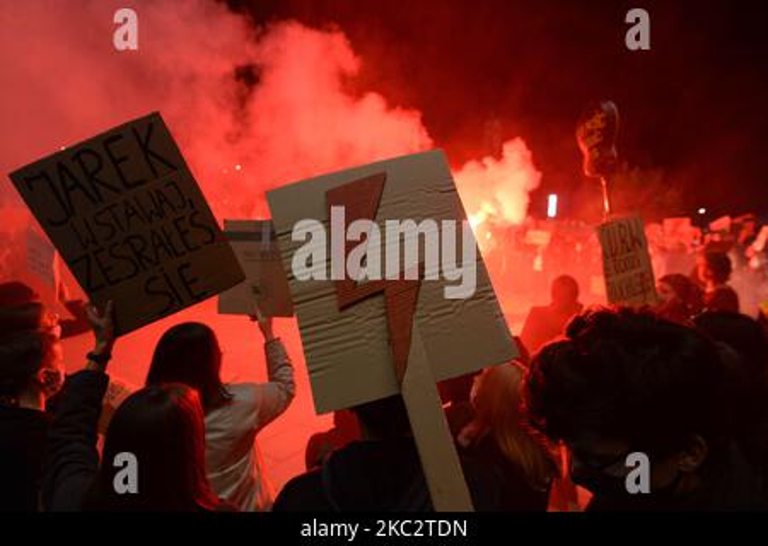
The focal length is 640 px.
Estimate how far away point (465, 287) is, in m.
1.29
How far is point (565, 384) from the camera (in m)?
1.17
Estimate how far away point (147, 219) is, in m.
1.52
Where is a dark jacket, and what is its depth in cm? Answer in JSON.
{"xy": [376, 482], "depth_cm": 118.2}
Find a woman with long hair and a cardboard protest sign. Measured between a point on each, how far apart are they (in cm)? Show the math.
Woman with long hair: at (130, 444), depth ≈ 125.1 cm
Cardboard protest sign: at (396, 301), depth ≈ 124.9 cm
Gap in the image plane ≈ 58.8 cm
Depth gap = 125.1 - 124.9 = 0.2 cm
Distance = √(gap in the image plane² + depth gap²) = √(58.8² + 0.2²) = 58.8 cm
